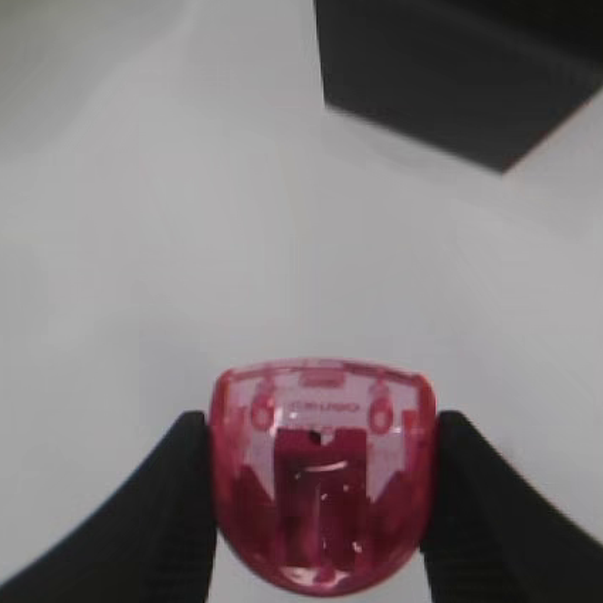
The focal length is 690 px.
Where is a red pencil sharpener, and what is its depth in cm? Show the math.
Position in the image: (324, 468)
Endpoints: (322, 359), (322, 596)
Size in the image = 596 - 359 = 237 px
Actual size ~ 4.1 cm
Depth = focal length * actual size / size in the image = 690 * 4.1 / 237 = 11.9 cm
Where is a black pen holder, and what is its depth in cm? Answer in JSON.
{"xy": [477, 57], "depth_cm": 17.7}
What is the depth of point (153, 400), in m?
0.254
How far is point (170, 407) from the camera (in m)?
0.254
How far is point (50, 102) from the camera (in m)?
0.254
